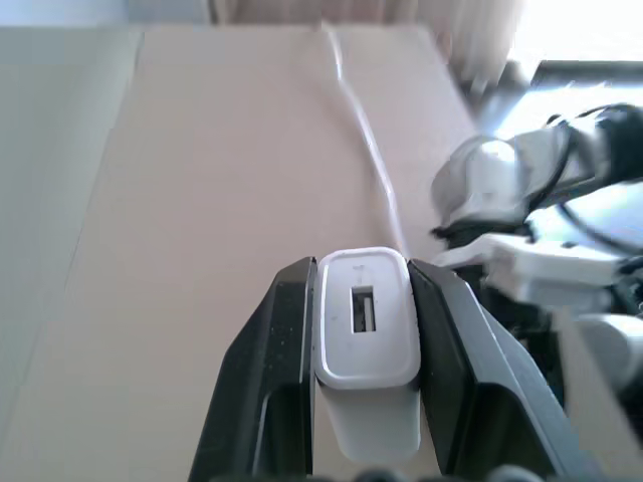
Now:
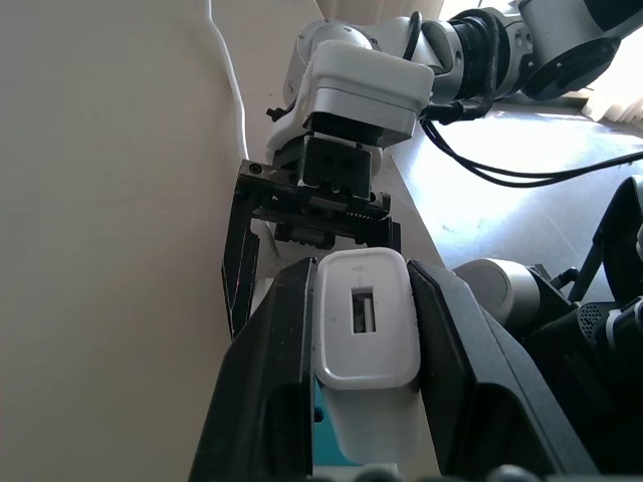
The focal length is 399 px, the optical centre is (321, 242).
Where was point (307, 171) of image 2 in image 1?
hidden
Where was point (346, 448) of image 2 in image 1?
on the gripper
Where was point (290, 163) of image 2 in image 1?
hidden
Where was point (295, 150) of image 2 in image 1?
hidden
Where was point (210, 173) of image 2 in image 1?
hidden
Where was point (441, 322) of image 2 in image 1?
on the gripper
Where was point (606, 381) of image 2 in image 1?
out of view
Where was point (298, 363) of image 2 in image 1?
on the gripper
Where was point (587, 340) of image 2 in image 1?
out of view
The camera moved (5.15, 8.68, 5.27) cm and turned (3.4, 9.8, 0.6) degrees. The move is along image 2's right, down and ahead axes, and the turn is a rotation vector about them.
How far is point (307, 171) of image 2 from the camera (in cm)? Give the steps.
Same point in image 1: hidden, so can't triangulate
Depth ≈ 18.2 cm
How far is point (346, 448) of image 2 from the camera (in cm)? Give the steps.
Same point in image 1: it moves with the camera, so can't triangulate
Depth ≈ 9.5 cm
